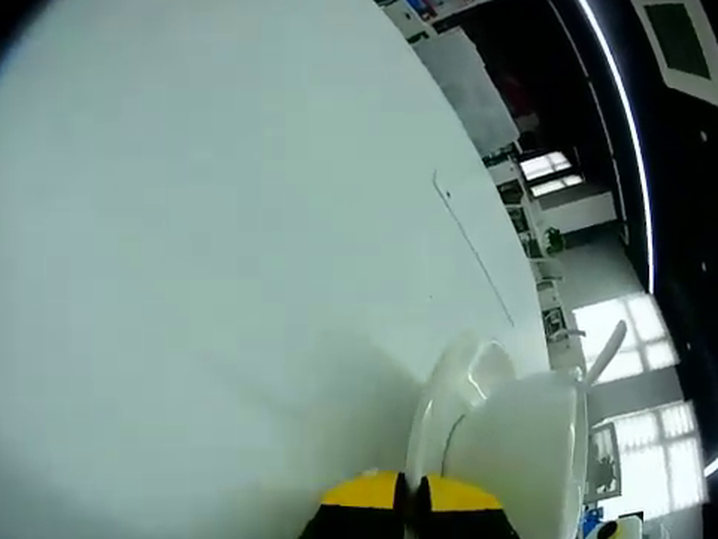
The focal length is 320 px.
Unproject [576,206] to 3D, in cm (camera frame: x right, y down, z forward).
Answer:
(404.5, -141.7, 493.6)

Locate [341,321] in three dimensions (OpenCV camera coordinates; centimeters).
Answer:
(-0.9, 2.6, 15.6)

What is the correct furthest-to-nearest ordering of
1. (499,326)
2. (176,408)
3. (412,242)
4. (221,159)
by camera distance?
(499,326) → (412,242) → (221,159) → (176,408)

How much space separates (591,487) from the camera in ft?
3.439

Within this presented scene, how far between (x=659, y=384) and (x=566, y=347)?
5.705 feet

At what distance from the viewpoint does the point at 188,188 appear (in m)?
0.112

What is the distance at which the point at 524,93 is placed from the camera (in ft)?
13.853

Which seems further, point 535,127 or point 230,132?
point 535,127

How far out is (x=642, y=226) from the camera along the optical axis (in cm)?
367.6

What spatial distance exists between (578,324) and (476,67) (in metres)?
5.443

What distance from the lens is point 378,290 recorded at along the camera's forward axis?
0.192m

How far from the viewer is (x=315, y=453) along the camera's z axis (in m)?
0.112

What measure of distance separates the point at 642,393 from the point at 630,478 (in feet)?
4.439

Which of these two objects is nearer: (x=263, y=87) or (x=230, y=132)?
(x=230, y=132)

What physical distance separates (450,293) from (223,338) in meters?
0.224

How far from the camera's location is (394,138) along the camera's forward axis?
0.312 meters

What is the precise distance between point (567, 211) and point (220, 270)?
21.245ft

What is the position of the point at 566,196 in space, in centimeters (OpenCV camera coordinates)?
(389.7, -162.8, 508.2)

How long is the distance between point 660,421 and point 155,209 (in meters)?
5.168

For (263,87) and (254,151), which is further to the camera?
(263,87)

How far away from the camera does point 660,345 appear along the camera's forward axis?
3.211 m

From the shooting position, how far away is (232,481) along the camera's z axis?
0.269 ft

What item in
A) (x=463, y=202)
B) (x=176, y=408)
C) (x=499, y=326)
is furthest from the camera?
(x=463, y=202)
